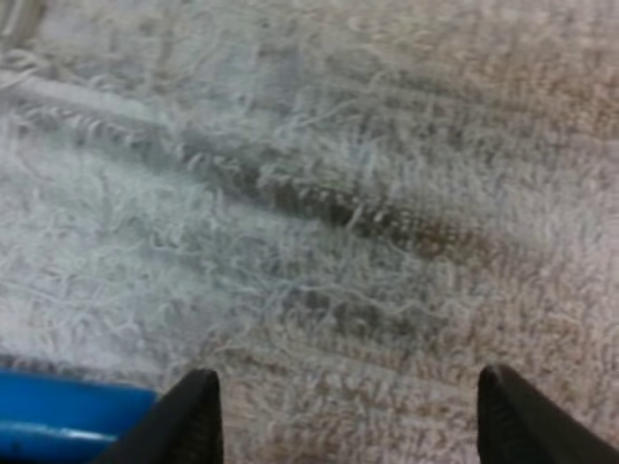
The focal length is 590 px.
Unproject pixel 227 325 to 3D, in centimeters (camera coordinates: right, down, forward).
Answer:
(-2.1, 2.0, 13.7)

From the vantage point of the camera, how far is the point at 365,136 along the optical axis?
13.8cm

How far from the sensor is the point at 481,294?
0.142 m

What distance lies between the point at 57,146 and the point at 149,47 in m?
0.030

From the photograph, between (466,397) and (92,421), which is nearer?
(92,421)

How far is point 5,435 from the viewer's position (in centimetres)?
11.8

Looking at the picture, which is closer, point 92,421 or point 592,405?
point 92,421

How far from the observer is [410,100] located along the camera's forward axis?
0.455ft

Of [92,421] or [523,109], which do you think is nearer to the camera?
[92,421]

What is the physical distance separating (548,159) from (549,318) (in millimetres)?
38

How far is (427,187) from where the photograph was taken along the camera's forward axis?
140 mm

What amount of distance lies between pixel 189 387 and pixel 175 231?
40mm

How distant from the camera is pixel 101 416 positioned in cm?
12.2

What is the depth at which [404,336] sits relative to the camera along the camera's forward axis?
0.463 ft

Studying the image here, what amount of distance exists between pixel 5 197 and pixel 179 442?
7.5 cm

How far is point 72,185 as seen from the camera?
0.133 metres

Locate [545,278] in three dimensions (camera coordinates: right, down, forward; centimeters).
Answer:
(5.5, 0.9, 14.4)

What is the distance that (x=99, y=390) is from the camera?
0.127 m

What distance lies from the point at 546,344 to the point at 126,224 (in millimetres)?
104

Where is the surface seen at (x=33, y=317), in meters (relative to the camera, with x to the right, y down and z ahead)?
(-0.064, 0.017, 0.133)
